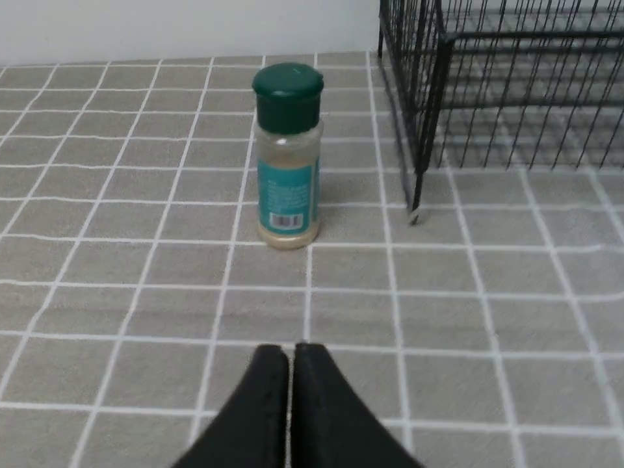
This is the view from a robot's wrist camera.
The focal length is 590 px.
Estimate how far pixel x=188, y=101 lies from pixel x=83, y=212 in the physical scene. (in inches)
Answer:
Approx. 7.3 inches
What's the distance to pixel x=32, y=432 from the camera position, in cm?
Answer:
Approx. 28.6 centimeters
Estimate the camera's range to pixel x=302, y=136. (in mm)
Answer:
Approx. 339 millimeters
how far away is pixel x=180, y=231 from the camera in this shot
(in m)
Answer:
Approx. 0.414 meters
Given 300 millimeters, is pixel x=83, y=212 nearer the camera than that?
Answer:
No
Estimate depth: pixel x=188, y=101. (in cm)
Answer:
Approx. 56.7 centimeters
